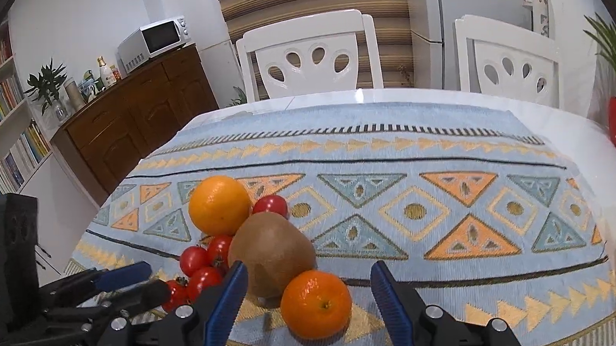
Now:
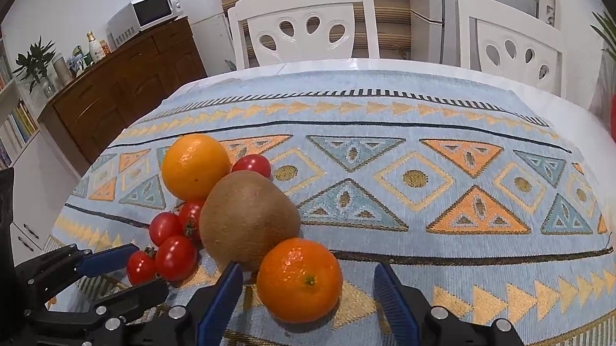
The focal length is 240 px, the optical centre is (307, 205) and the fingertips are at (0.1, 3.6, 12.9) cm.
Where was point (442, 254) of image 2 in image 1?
[438, 277]
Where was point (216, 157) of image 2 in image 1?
[239, 198]
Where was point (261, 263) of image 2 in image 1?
[284, 291]
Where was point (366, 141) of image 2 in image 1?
[371, 178]
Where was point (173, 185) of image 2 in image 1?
[201, 222]
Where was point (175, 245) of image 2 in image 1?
[205, 276]
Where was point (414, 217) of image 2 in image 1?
[413, 247]
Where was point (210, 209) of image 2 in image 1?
[239, 247]
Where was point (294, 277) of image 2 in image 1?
[312, 301]
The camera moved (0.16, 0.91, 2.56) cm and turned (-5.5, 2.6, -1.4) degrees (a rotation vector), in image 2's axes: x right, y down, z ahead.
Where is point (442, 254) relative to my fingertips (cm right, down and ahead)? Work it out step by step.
Match in image 1: (438, 277)
Lens distortion: too large to triangulate
Depth ≈ 12.7 cm
Right of the camera ≈ 8.2 cm
Down from the camera ≈ 2.9 cm
Offset = (right, down, depth) − fingertips = (8.2, 2.9, 12.7) − (0.1, 3.6, 12.9) = (8.1, -0.7, -0.2) cm
Would closing now pinch that exact spot? no
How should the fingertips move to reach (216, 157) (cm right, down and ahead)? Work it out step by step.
Match in image 1: (239, 198)
Lens distortion: too large to triangulate
Depth ≈ 16.8 cm
Right of the camera ≈ -6.8 cm
Down from the camera ≈ -3.6 cm
Offset = (right, down, depth) − fingertips = (-6.8, -3.6, 16.8) − (0.1, 3.6, 12.9) = (-6.9, -7.2, 3.9) cm
Would closing now pinch that exact spot? no
